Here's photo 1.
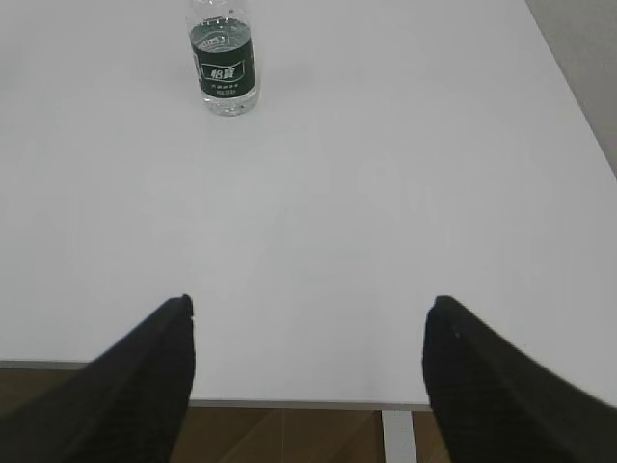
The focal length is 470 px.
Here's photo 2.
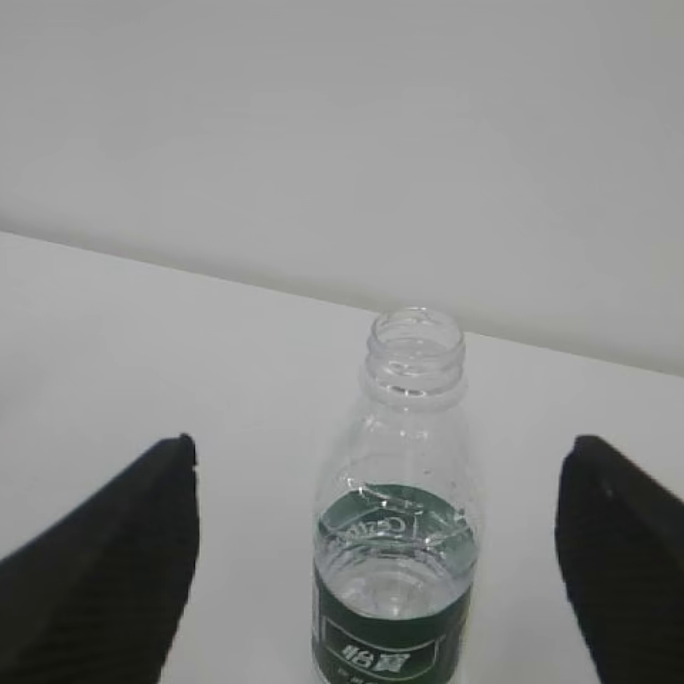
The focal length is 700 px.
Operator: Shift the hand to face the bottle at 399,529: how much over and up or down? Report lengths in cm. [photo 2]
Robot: right: 0.9 centimetres, down: 8.7 centimetres
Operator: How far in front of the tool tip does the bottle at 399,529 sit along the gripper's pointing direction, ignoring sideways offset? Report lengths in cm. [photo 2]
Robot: approx. 8.1 centimetres
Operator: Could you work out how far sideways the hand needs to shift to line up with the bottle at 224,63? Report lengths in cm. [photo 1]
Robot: left: 7.3 centimetres
